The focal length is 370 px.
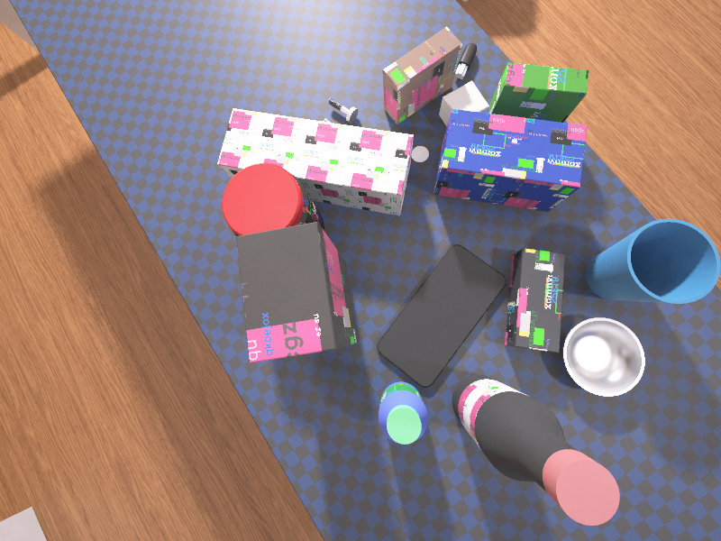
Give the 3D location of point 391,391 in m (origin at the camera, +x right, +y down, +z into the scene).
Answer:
(0.031, 0.122, 0.367)

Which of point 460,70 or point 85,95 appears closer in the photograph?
point 460,70

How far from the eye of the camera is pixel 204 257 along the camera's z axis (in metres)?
0.465

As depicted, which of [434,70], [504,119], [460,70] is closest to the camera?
[504,119]

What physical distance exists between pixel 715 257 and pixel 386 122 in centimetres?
36.5

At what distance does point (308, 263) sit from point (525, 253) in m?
0.248

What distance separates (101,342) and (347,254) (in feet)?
4.265

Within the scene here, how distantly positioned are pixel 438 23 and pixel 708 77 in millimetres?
1415

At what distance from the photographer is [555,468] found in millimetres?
189

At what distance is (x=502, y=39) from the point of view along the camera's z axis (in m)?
1.377

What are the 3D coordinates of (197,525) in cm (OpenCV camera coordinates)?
(-53.1, 83.1, 119.3)

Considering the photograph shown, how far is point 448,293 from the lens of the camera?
423mm

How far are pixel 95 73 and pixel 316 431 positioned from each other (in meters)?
0.581

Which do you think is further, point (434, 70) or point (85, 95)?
point (85, 95)

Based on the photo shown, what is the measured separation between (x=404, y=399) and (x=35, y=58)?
2.128 meters

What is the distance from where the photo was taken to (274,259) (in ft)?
0.910

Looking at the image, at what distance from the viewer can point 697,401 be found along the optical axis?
0.390 meters

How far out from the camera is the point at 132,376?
4.241ft

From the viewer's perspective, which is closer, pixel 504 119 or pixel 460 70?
pixel 504 119

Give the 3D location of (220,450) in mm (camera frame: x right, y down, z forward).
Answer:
(-470, 602, 1225)

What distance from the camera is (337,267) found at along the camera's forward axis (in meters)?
0.355

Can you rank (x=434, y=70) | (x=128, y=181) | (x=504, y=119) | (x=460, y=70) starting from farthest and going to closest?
1. (x=128, y=181)
2. (x=460, y=70)
3. (x=434, y=70)
4. (x=504, y=119)

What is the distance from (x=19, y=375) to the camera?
1330 millimetres
